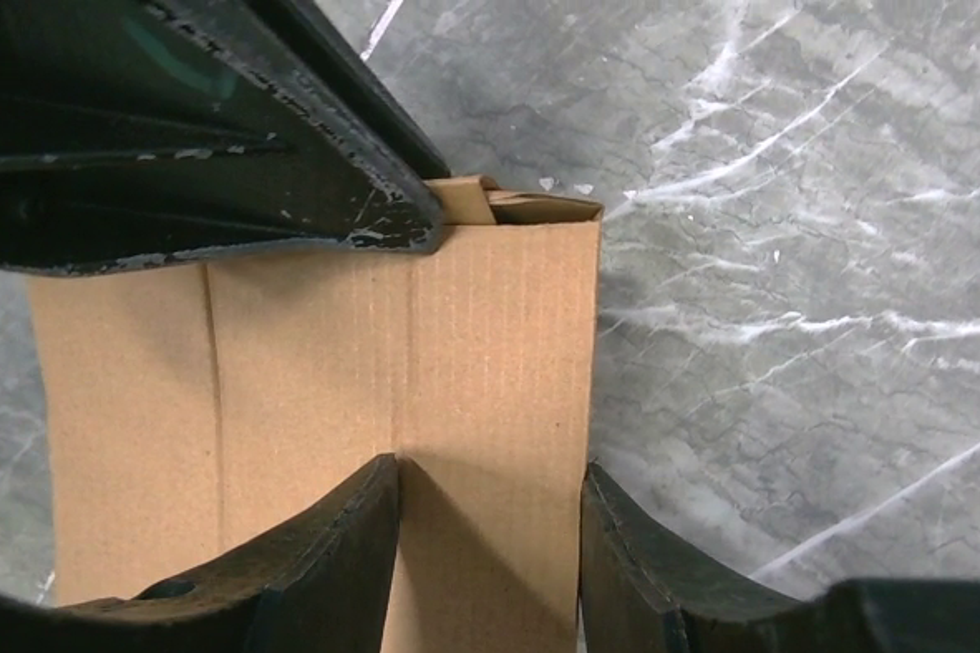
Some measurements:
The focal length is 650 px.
L/R offset from the jaws to the cardboard box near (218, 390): left by 6.6 centimetres
the cardboard box forward distance from tips along the gripper's pointing direction: 2.1 centimetres
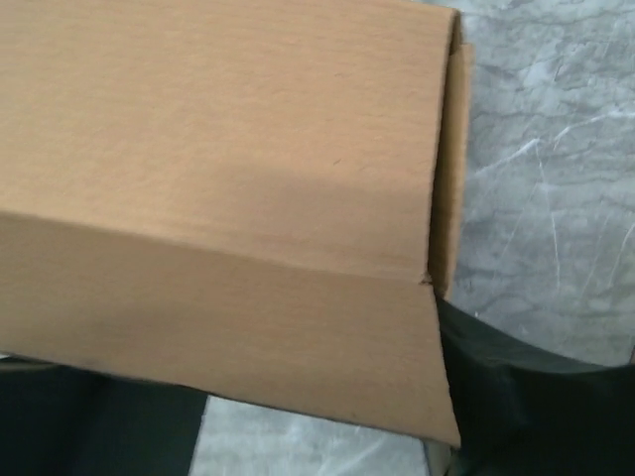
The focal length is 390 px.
L/R offset from the jaws to the cardboard box near (153, 212): left by 5.4 centimetres
the cardboard box near (153, 212) forward distance from tips along the gripper's pointing direction: 1.0 centimetres
